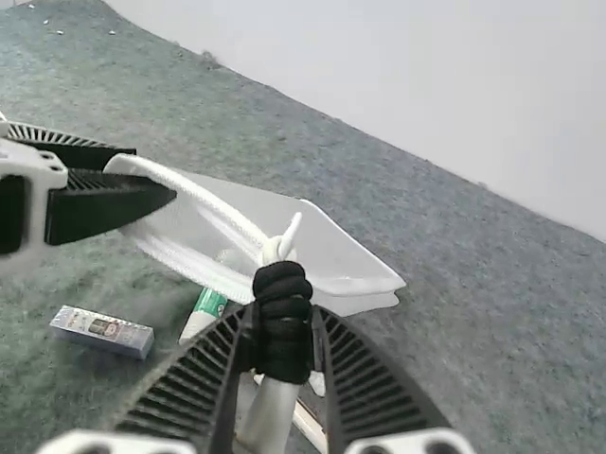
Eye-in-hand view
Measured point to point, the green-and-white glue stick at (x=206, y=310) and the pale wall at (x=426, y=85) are 15 inches apart.
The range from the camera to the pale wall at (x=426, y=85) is 20 inches.
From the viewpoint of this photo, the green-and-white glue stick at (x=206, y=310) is 12 inches away.
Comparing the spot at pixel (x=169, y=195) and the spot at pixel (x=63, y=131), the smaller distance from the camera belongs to the spot at pixel (x=169, y=195).
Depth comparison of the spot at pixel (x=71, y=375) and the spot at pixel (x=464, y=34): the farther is the spot at pixel (x=464, y=34).
